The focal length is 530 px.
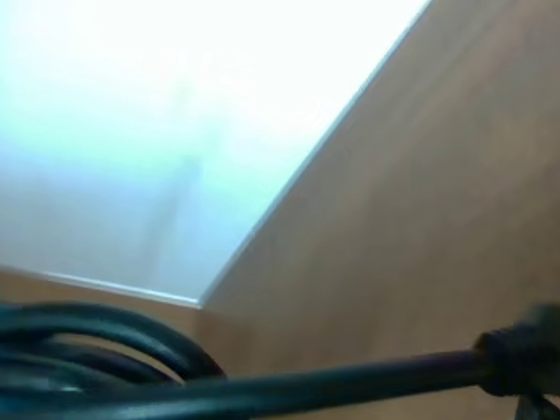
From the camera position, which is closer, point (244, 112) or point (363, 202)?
point (363, 202)

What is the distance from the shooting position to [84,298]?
969 millimetres

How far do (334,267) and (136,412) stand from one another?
433 millimetres

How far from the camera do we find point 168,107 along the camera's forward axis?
24.54 inches

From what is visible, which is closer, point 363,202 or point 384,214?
point 384,214

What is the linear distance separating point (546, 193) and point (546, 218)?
0.62 inches

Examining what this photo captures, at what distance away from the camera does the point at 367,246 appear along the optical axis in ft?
1.504

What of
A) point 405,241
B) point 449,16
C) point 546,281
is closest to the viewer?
point 546,281

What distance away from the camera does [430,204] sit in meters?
0.382

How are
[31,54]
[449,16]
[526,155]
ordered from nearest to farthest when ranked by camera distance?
[526,155]
[449,16]
[31,54]

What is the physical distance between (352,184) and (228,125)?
19.0 cm

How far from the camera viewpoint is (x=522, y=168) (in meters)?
0.300

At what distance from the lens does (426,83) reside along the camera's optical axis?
0.440 meters

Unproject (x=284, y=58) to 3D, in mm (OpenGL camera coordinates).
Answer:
(7, 155, -553)

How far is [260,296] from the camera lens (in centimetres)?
69.5

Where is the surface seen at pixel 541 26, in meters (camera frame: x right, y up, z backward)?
(0.167, 0.117, -0.320)

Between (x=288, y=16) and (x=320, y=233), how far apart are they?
21.8cm

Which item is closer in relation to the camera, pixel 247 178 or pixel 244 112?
pixel 244 112

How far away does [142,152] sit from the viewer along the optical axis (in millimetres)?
693

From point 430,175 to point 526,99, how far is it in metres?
0.099

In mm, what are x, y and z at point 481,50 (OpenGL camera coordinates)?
(149, 117, -375)

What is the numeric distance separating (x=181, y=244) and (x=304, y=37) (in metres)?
0.443

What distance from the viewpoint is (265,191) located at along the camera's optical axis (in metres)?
0.732
